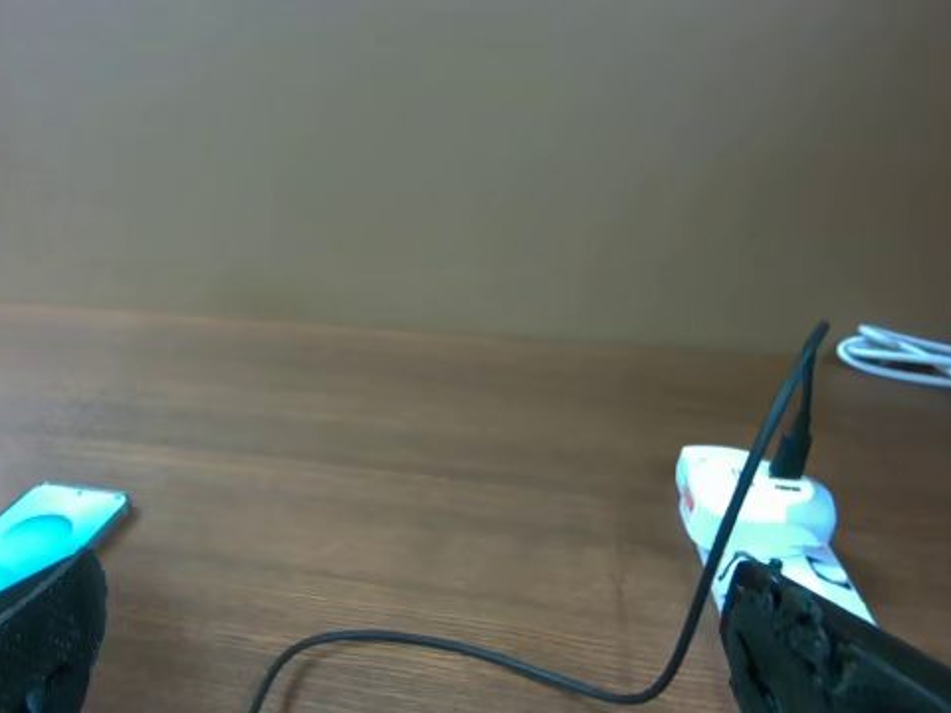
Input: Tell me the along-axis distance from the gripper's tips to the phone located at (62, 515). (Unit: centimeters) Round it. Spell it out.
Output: twenty-three centimetres
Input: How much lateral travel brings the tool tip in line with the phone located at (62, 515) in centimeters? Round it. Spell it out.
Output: twenty-one centimetres left
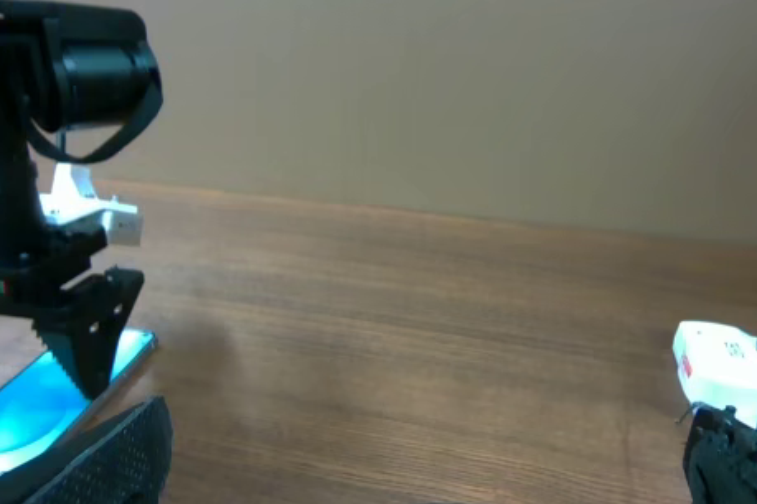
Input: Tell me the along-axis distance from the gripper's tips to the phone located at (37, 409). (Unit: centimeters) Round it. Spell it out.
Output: eighteen centimetres
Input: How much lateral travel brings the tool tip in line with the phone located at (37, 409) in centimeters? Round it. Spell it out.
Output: twenty-four centimetres left
